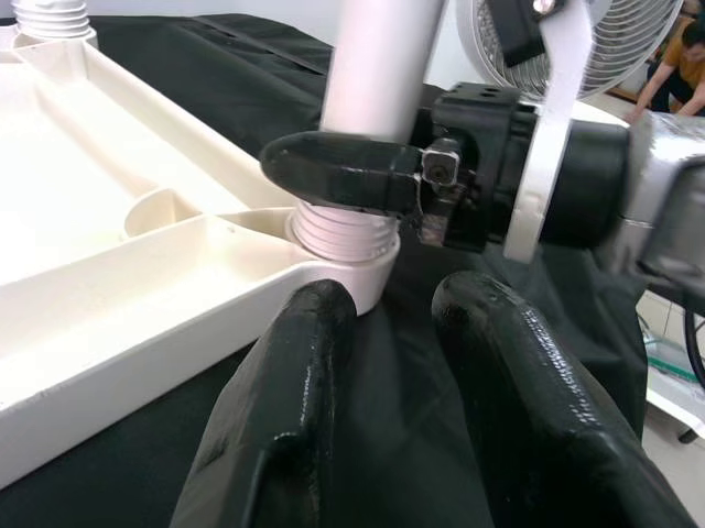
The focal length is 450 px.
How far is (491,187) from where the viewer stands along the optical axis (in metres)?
0.143

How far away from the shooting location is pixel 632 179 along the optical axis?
0.438 ft

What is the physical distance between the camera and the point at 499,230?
0.492ft

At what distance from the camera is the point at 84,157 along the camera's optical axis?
28.2 cm

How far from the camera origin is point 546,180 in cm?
13.7

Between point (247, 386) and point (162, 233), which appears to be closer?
point (247, 386)

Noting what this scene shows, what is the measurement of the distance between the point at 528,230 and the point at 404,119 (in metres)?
0.062

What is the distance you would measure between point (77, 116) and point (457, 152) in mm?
272

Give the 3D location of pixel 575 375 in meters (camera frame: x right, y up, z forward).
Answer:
(0.031, -0.016, 0.063)

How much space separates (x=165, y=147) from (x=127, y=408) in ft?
0.591

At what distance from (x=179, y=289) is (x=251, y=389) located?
0.147 metres

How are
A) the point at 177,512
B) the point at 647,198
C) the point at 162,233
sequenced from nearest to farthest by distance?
the point at 177,512 → the point at 647,198 → the point at 162,233

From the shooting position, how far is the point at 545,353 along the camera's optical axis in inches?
2.57

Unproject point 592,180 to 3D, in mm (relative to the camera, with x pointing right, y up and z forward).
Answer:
(74, 25, 138)

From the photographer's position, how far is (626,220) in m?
0.136

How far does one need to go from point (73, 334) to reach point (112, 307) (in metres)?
0.017

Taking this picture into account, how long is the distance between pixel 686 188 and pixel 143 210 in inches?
7.96

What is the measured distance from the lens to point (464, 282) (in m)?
0.090

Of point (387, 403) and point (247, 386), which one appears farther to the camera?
point (387, 403)

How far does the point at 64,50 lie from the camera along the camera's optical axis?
31.5 cm

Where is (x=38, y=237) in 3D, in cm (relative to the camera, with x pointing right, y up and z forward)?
(-16.2, 1.3, 22.6)

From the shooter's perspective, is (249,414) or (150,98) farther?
(150,98)

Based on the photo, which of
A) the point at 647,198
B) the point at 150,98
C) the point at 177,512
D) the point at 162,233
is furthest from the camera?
the point at 150,98
